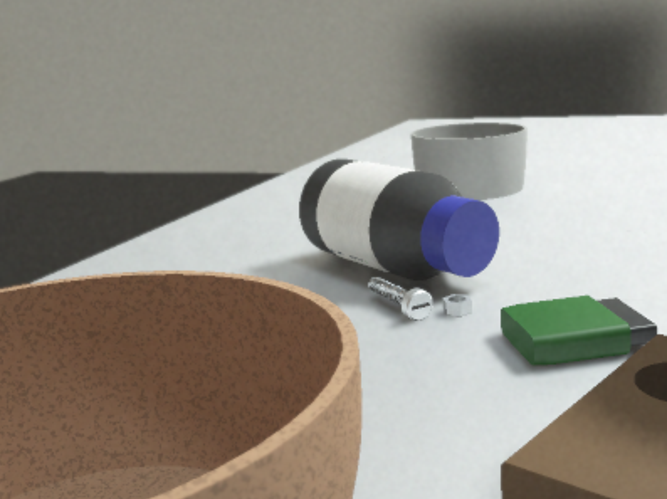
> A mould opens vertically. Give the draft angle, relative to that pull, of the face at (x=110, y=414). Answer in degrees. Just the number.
25
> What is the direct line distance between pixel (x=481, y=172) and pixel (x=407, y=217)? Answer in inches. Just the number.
6.5
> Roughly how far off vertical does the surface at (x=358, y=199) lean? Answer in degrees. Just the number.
35
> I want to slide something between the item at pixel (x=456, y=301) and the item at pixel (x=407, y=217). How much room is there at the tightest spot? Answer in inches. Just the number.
0.4
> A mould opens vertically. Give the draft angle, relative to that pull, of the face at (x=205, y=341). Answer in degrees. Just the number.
6
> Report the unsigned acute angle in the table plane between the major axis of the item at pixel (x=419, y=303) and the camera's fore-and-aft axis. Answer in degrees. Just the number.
25
